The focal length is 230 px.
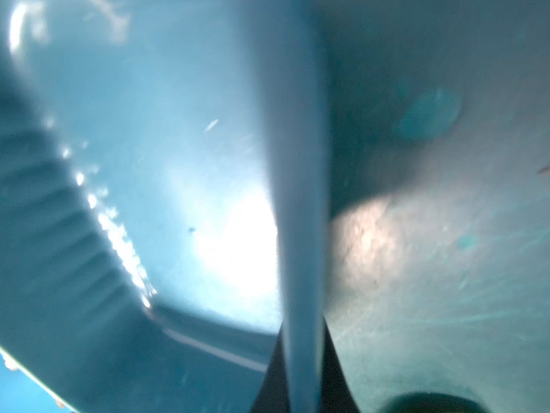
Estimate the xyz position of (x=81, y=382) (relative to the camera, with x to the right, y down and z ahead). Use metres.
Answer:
(-0.122, 0.104, 0.164)

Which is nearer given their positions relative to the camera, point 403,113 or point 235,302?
point 403,113

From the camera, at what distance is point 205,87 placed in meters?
0.092

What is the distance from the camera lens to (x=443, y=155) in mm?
80

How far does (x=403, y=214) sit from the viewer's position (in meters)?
0.096

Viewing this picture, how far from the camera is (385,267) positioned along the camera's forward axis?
0.113 m

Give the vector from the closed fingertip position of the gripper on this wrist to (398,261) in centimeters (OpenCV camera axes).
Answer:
(4.7, -2.2, 1.2)

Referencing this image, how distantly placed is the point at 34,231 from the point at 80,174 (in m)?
0.036

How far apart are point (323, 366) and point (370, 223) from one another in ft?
0.193

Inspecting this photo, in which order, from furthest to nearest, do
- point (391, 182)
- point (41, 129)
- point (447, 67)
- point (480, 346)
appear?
point (41, 129)
point (480, 346)
point (391, 182)
point (447, 67)

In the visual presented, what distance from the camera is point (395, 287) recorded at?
0.116 m

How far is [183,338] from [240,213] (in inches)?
5.23

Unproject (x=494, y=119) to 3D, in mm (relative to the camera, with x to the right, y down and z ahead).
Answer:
(73, -27, 69)

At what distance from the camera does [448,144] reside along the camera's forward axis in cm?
7.8

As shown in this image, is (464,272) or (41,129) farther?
(41,129)

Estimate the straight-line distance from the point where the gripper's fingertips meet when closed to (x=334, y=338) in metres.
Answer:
0.072

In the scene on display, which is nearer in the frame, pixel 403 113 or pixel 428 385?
pixel 403 113

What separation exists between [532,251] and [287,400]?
4.10 inches

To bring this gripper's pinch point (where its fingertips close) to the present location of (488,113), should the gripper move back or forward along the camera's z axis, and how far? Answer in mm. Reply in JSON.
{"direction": "back", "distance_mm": 27}

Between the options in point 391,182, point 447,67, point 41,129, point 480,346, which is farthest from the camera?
point 41,129

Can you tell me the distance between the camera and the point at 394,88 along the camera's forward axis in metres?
0.076

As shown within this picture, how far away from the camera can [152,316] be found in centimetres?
19.6

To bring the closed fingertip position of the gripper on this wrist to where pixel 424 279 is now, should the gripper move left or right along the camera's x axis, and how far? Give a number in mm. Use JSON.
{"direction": "right", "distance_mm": 59}

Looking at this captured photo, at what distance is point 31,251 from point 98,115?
0.083 meters

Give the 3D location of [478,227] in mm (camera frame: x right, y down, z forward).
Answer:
(82, 8, 87)

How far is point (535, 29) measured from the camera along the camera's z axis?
0.186ft

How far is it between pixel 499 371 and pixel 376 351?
61 millimetres
